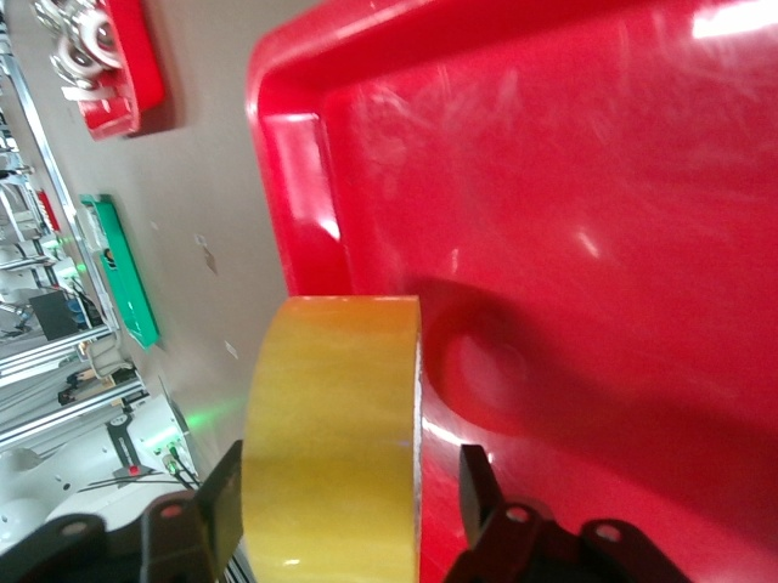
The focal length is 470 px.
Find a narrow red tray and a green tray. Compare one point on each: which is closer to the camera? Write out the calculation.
Narrow red tray: at (552, 169), depth: about 14.5 cm
Green tray: at (125, 284), depth: about 91.1 cm
Depths: 14.5 < 91.1
Answer: narrow red tray
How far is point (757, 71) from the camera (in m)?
0.099
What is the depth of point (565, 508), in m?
0.191
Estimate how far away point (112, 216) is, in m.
0.884
